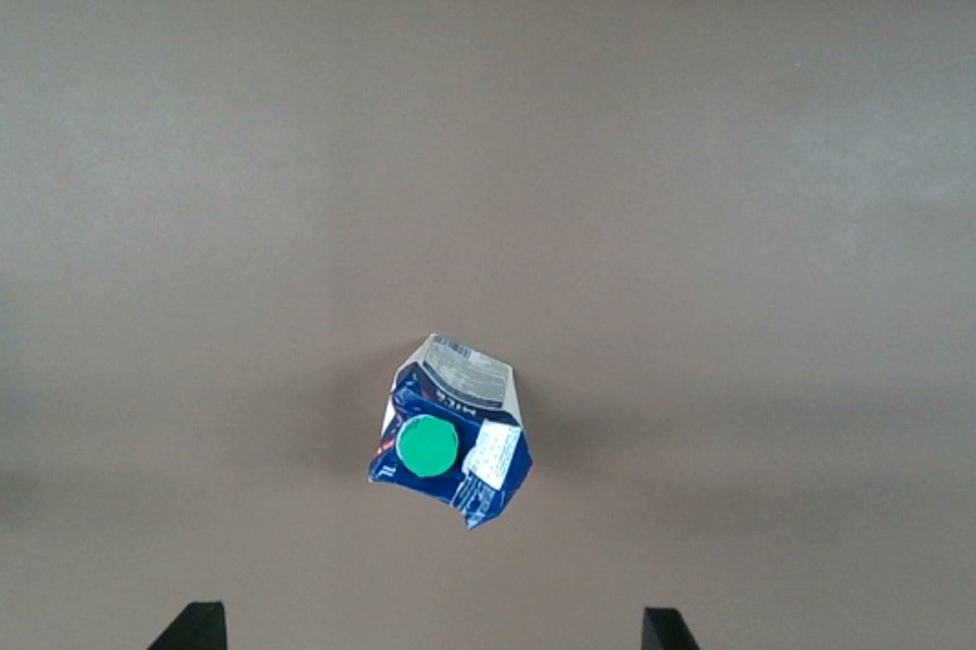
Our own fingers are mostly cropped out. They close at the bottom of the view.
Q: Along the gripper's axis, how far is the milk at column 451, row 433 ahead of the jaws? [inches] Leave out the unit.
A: 8.6
